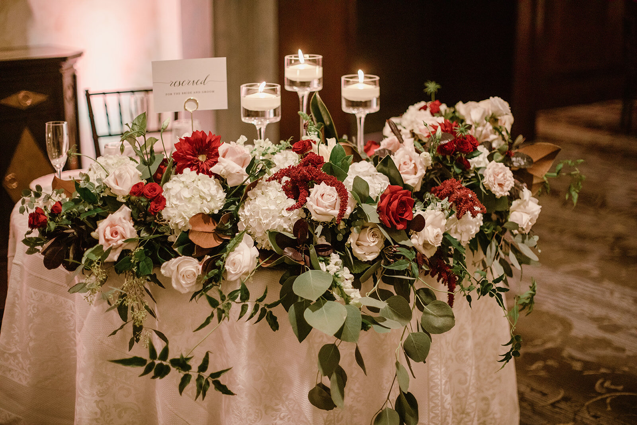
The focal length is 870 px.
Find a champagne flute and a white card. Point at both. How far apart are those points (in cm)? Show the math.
Champagne flute: pixel (57, 144), depth: about 215.6 cm
White card: pixel (190, 84), depth: about 205.8 cm
Gap across the image: about 36.8 cm
Depth gap = 215.6 - 205.8 = 9.8 cm
Straight-line distance = sqrt(gap across the image^2 + depth gap^2) = sqrt(36.8^2 + 9.8^2) = 38.1 cm
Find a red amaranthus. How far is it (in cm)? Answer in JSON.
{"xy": [307, 178], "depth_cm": 177.3}
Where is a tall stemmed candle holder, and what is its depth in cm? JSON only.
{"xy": [303, 77], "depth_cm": 226.9}
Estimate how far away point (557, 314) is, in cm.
322.5
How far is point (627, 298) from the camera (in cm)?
336.0
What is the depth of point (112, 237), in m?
1.74
